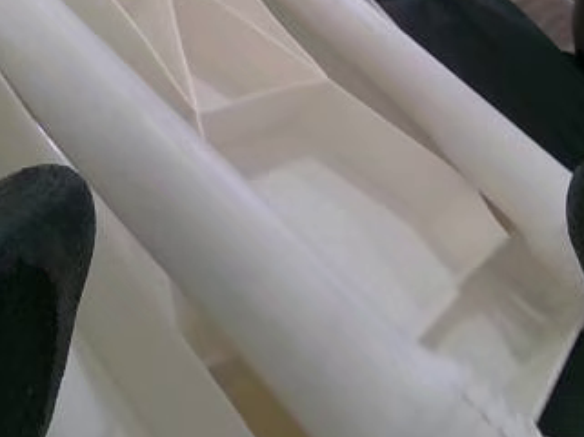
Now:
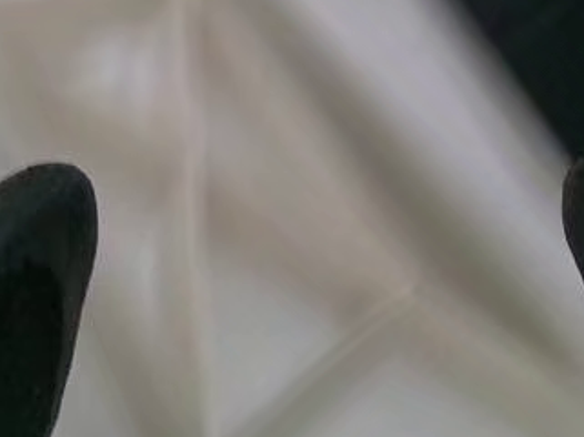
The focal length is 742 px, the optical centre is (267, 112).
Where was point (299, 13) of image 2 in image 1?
out of view
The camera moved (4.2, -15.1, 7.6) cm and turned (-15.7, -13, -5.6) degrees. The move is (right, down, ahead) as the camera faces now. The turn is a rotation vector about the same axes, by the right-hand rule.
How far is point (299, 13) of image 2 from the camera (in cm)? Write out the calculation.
In image 1: out of view, so can't triangulate
Depth ≈ 26.7 cm
